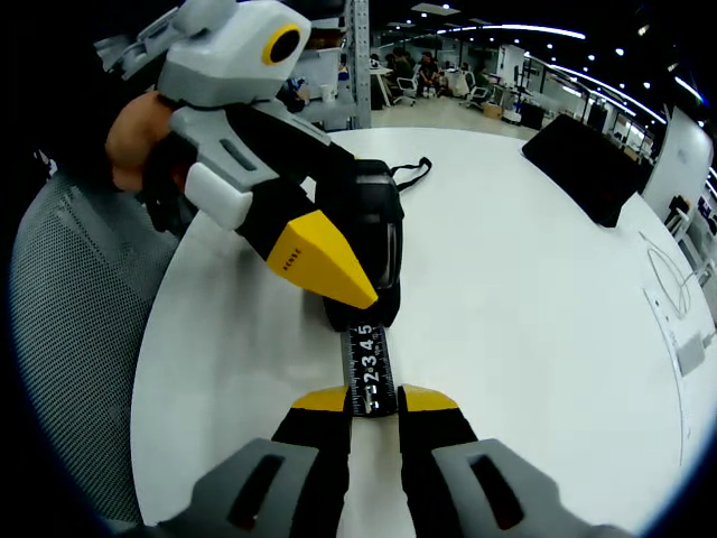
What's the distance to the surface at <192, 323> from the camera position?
6.1 inches

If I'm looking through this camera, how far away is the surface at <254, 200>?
3.4 inches

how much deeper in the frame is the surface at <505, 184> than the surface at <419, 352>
5.0 inches

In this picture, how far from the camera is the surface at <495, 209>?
9.1 inches

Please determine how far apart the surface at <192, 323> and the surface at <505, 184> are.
15.2 inches

